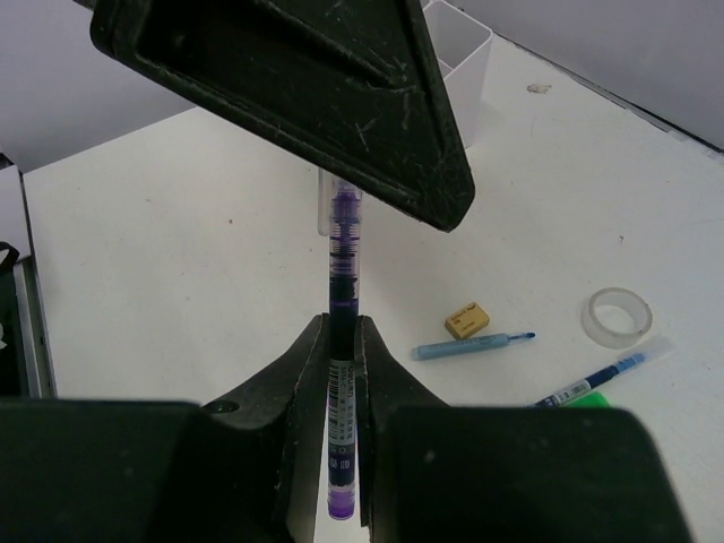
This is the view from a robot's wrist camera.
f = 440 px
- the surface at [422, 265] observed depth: 437 millimeters.
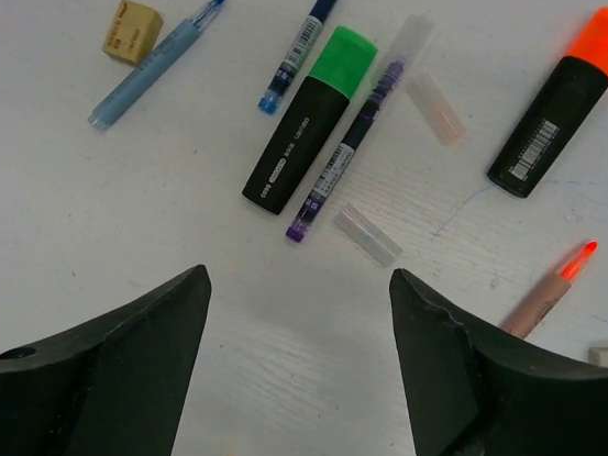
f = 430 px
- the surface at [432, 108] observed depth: 228 millimeters.
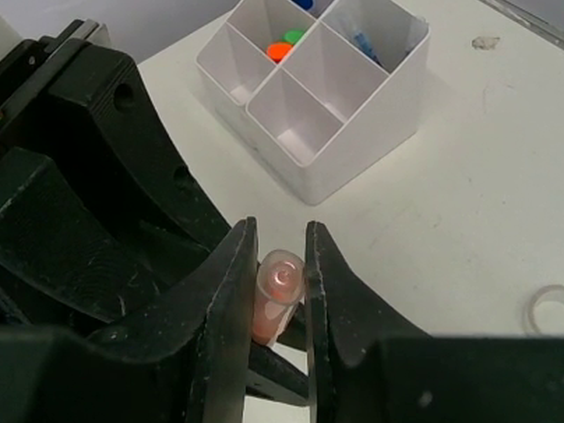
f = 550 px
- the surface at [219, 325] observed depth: 82 millimeters.
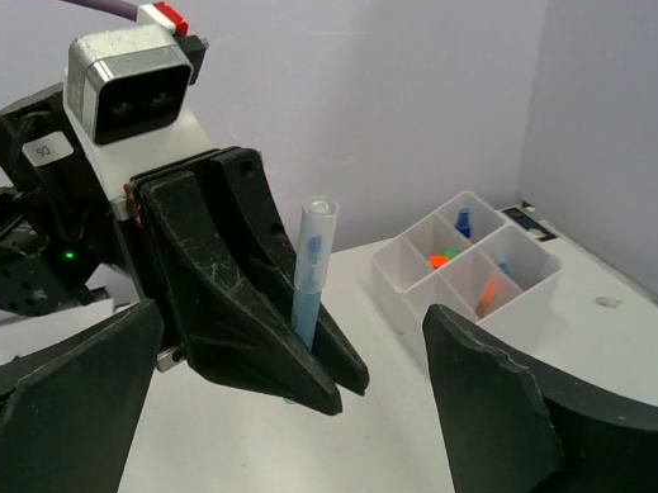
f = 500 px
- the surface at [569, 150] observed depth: 793 millimeters.
